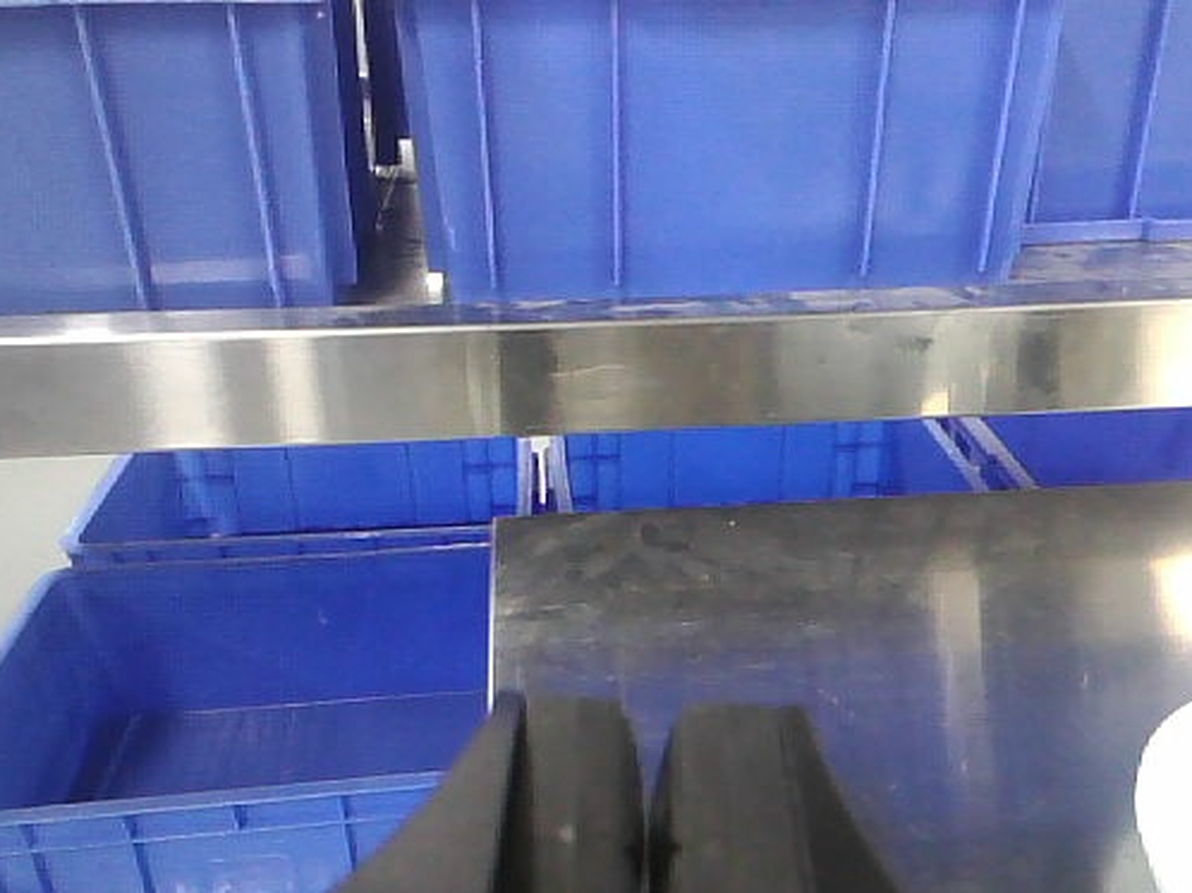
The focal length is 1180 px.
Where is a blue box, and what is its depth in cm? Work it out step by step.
Position in the image: (640, 149)
Opposite edges: (417, 150), (1035, 150)
Size in the image = 1035 - 417 = 618 px
Actual size ≈ 31.9 cm
Depth = focal length × actual size / size in the image = 1180 × 31.9 / 618 = 60.9 cm
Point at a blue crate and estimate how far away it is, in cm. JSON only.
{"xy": [183, 748], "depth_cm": 112.7}
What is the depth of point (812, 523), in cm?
60.3
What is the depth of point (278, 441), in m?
0.592
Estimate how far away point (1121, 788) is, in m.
0.433
